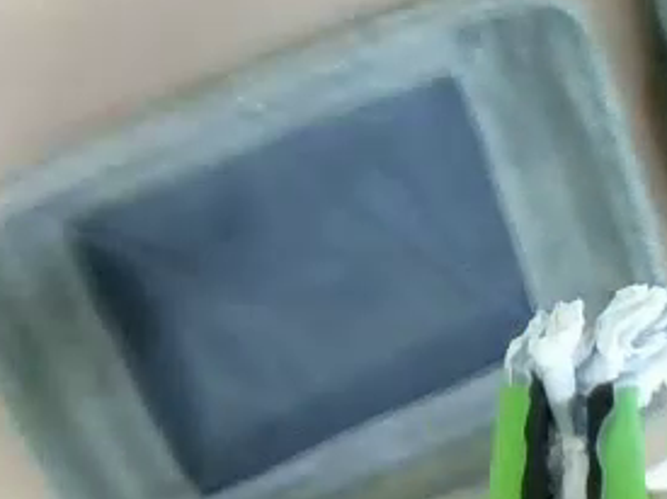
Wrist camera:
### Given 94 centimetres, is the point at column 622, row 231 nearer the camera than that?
yes

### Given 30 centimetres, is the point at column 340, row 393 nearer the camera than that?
no

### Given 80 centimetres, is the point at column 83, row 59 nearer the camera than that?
yes

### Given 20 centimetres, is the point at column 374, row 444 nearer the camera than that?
no

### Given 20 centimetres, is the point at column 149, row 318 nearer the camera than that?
no

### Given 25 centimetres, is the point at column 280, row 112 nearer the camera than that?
no

